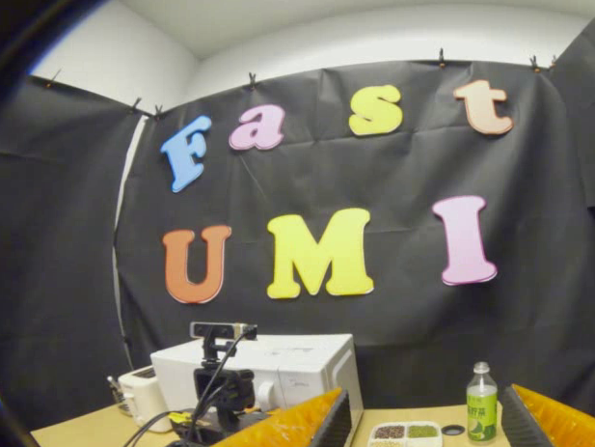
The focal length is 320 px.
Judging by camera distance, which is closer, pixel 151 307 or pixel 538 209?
pixel 538 209

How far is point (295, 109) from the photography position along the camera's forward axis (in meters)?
1.155

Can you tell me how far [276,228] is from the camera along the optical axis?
3.434 feet

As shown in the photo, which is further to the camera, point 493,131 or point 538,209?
point 493,131

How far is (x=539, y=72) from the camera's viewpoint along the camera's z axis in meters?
0.794

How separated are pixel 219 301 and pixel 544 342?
3.429ft

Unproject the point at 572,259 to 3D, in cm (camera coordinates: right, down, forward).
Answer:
(74.7, 8.7, 59.6)

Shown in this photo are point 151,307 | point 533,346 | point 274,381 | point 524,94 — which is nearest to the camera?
point 274,381

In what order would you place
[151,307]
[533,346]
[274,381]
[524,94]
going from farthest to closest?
[151,307], [524,94], [533,346], [274,381]

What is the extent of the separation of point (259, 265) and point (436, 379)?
2.269ft

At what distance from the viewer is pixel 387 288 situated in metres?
0.839

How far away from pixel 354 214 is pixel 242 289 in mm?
462

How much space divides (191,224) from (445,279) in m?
0.894

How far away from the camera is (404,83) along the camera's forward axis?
1.022m

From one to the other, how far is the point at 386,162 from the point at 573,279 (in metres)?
0.714

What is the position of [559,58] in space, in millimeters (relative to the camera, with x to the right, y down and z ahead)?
(839, -786, 685)

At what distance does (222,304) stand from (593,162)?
1287 mm

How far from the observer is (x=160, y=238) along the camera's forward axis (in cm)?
109.8

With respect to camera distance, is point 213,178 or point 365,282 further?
point 213,178

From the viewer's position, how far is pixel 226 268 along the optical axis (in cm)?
104.7

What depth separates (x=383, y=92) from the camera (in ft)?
3.418

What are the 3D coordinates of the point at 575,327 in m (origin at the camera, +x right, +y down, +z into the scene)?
(0.743, 0.312, 0.539)

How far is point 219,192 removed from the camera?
3.696ft
